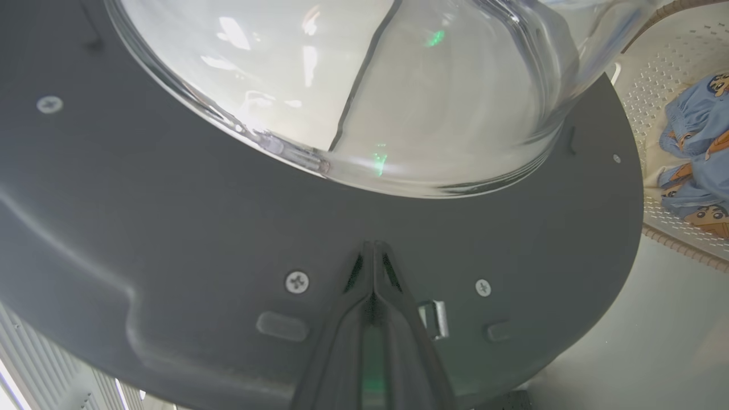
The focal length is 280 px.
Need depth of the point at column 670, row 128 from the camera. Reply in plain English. Depth: 34.0 cm.
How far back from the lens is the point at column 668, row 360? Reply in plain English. 34.8 cm, roughly.
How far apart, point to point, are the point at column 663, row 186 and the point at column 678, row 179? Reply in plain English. Roughly 1.7 cm in a straight line.
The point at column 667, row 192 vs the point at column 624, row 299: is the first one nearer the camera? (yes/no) Yes
